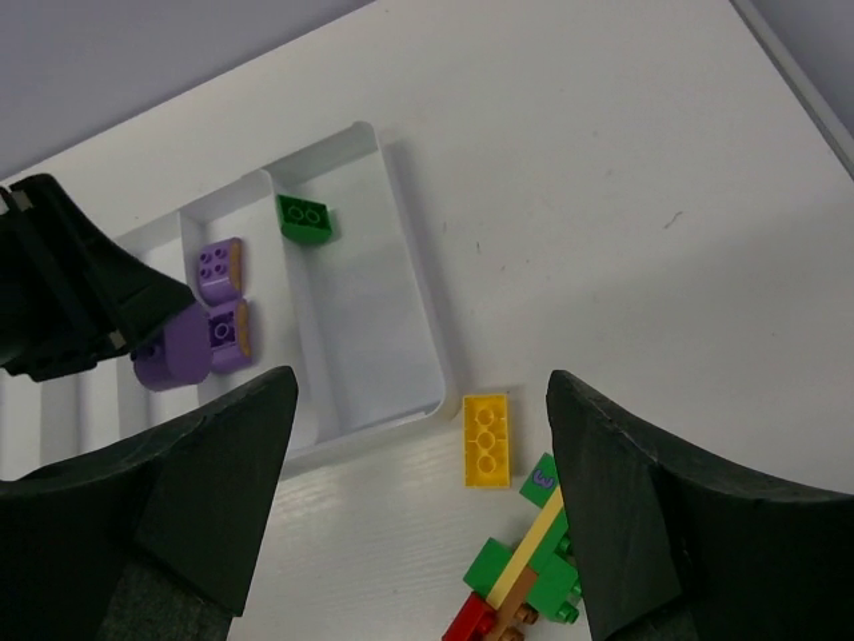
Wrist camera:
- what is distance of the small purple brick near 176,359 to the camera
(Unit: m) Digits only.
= 0.346
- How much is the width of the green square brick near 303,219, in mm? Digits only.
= 44
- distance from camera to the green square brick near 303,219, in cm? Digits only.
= 45.9
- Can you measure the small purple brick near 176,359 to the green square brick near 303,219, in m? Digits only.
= 0.170
